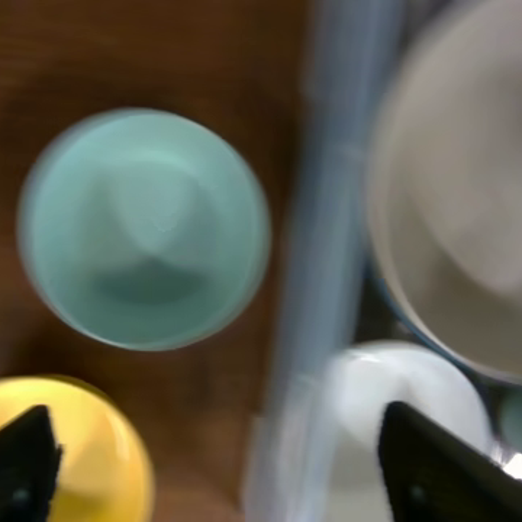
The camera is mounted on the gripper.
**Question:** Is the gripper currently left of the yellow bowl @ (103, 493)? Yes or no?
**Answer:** No.

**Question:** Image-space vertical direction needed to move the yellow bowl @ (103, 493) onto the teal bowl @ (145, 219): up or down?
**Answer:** Up.

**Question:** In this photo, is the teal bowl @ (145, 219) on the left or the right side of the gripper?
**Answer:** Left.

